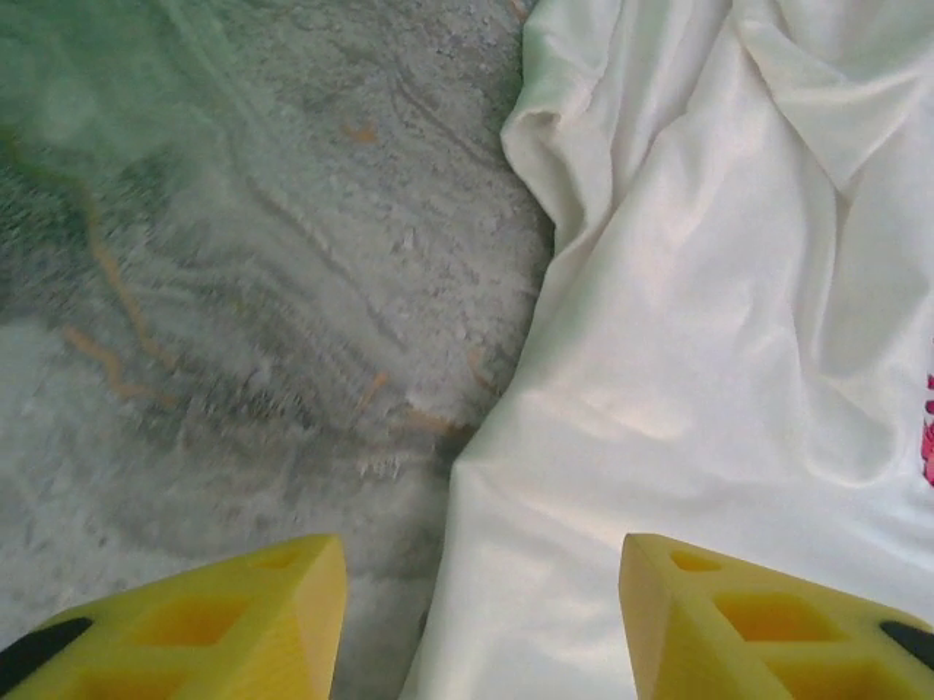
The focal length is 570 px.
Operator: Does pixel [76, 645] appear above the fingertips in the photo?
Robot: no
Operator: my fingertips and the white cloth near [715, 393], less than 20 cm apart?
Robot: yes
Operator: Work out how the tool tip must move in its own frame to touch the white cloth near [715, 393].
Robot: right: 8.4 cm, then down: 3.0 cm, then forward: 10.9 cm
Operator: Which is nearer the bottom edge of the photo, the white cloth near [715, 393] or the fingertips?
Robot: the fingertips
